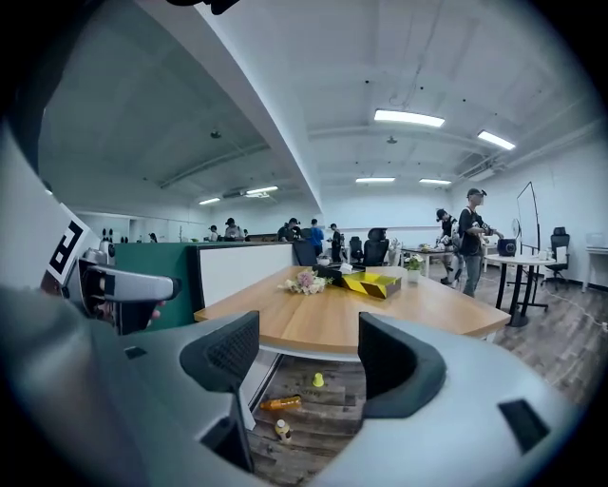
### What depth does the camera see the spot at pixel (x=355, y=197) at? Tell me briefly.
In this image, the depth of the spot at pixel (x=355, y=197) is roughly 5.10m.

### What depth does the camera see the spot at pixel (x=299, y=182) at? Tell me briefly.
In this image, the depth of the spot at pixel (x=299, y=182) is roughly 2.64m.

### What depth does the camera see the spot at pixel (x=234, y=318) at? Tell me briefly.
In this image, the depth of the spot at pixel (x=234, y=318) is roughly 0.09m.

